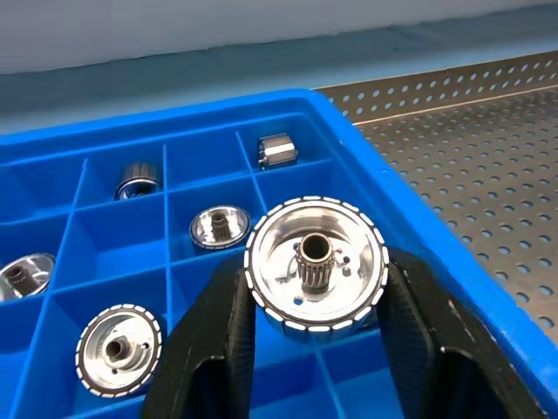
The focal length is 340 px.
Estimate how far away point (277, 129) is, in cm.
24.6
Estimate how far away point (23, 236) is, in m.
0.188
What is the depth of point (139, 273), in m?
0.157
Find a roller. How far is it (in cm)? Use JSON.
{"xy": [316, 266], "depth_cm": 8.5}
